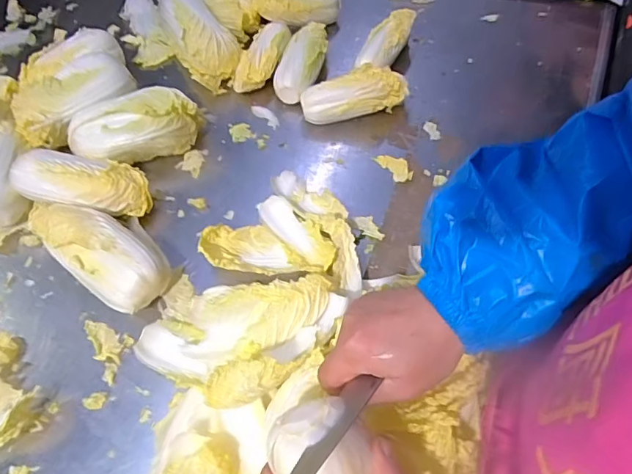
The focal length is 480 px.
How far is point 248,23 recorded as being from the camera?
25.67 inches

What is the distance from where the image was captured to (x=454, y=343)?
1.038 feet

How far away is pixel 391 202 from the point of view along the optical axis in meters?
0.558

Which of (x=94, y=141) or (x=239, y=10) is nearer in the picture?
(x=94, y=141)

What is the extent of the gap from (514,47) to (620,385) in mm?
605

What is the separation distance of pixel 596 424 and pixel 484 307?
0.126 meters

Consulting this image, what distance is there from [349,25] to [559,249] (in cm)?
51.9

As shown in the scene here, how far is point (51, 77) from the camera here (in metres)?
0.575

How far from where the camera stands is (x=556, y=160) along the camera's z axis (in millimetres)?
321

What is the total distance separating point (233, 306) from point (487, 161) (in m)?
0.261

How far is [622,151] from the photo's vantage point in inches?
11.41

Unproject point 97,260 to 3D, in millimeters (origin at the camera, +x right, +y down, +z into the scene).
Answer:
(-218, 23, 478)

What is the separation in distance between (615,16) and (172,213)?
2.217 feet

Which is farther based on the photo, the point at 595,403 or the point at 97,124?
the point at 97,124

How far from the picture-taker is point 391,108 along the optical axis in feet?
1.992

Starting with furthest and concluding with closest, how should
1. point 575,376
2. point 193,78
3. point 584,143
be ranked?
point 193,78
point 584,143
point 575,376

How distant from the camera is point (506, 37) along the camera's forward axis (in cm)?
67.6

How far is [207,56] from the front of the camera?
0.625 m

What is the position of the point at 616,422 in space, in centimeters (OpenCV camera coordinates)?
(11.3, 6.9, 17.9)

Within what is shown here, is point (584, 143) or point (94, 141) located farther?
point (94, 141)

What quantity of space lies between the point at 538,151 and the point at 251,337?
0.281 metres

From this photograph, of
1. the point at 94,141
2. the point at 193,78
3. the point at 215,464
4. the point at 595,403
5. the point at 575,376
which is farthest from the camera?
the point at 193,78

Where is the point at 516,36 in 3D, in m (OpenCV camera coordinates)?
(0.283, -0.283, 0.674)
